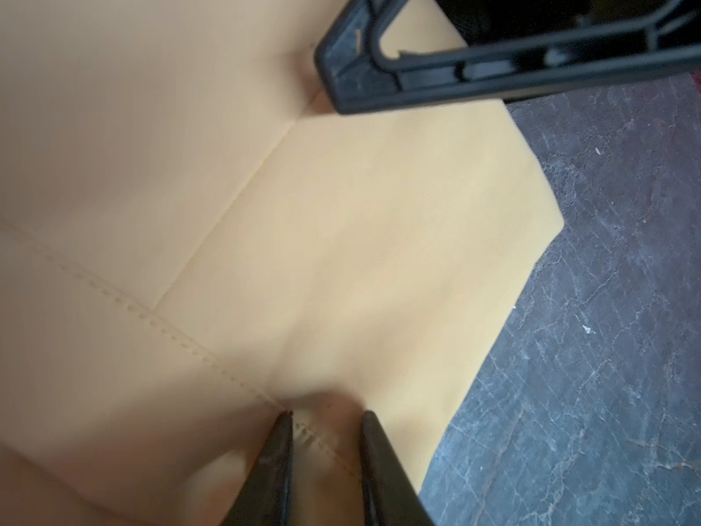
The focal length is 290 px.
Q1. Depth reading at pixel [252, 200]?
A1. 3.4 in

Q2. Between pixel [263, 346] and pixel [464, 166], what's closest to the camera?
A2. pixel [263, 346]

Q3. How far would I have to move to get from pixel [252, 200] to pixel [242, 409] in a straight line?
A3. 2.3 in

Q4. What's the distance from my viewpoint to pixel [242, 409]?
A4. 3.3 in

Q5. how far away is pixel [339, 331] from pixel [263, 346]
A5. 1.0 in

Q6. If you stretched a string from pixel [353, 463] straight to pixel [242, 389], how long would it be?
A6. 1.6 in

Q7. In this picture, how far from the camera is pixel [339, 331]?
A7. 3.8 in

